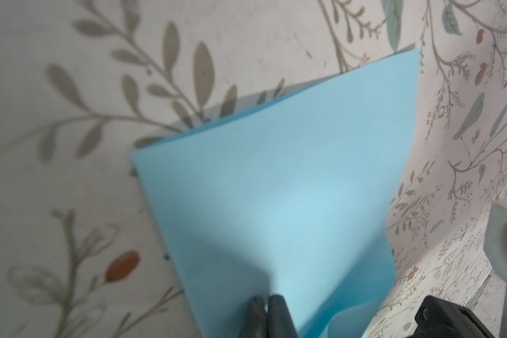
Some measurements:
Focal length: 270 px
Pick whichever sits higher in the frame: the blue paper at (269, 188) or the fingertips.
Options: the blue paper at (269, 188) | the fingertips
the blue paper at (269, 188)
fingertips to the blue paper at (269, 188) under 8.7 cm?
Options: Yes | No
Yes
